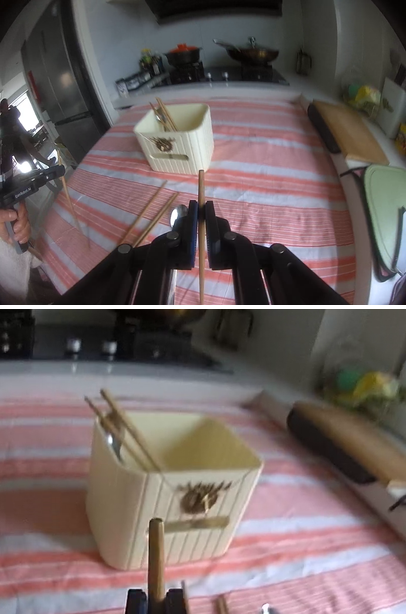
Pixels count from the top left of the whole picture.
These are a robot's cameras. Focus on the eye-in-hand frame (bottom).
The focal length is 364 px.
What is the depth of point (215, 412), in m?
0.785
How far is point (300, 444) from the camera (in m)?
0.754
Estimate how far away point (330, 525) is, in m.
0.524
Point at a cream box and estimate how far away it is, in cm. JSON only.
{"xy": [173, 495], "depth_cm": 33.0}
